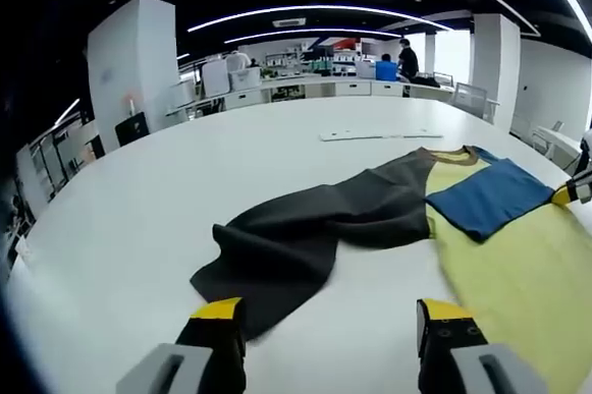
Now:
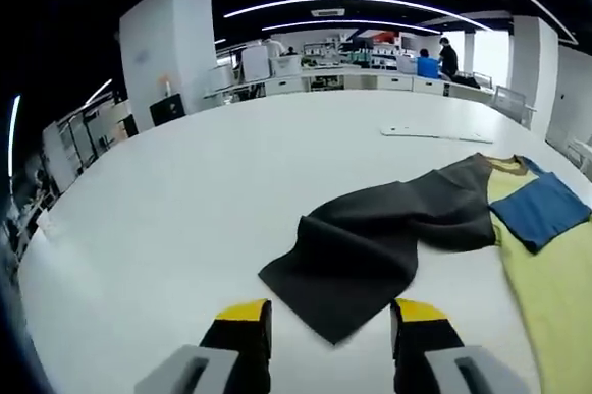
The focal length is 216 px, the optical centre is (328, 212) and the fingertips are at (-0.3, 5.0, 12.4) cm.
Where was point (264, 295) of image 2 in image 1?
[196, 300]
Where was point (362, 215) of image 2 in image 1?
[277, 220]
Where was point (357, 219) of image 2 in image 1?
[271, 225]
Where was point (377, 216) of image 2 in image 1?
[293, 220]
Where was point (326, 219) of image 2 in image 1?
[242, 227]
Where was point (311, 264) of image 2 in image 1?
[234, 270]
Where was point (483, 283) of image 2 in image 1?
[414, 278]
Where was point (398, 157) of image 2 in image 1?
[334, 160]
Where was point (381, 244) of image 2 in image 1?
[295, 248]
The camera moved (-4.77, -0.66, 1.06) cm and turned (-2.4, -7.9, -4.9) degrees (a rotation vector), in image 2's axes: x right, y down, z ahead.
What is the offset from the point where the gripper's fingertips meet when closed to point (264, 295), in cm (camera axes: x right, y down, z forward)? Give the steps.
In image 1: (196, 300)
Lens distortion: too large to triangulate
Depth by eye ≈ 15.5 cm
Right of the camera ≈ -5.1 cm
Down from the camera ≈ 6.6 cm
Offset = (right, down, depth) - fingertips = (-5.1, 6.6, 15.5) - (-0.3, 5.0, 12.4) = (-4.8, 1.6, 3.1) cm
Is that point where the fingertips would close? no
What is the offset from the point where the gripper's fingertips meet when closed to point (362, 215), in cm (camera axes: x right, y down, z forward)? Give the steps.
In image 1: (277, 220)
Lens distortion: small
With the camera's turn undone = (277, 220) rotated by (2.4, 7.9, 4.9) degrees = (308, 208)
Disparity in x = 308 - 362 = -54 px
Pixels from centre = 308 - 328 = -20 px
Depth = (focal length × move right - pixels from centre × move ahead) / disparity = (216 × (-4.77) - (-20) × 1.06) / (-54) = (-1030.32 - (-21.2)) / (-54) = -1009.12 / (-54) = 18.7 cm
Right of the camera = (x - centre x) × depth / focal length = (362 - 328) × 18.7 / 216 = 2.9 cm
Down from the camera = (y - centre y) × depth / focal length = (215 - 212) × 18.7 / 216 = 0.3 cm
Offset = (right, down, depth) - fingertips = (2.9, 0.3, 18.7) - (-0.3, 5.0, 12.4) = (3.2, -4.7, 6.3) cm
Is that point where the fingertips would close? no
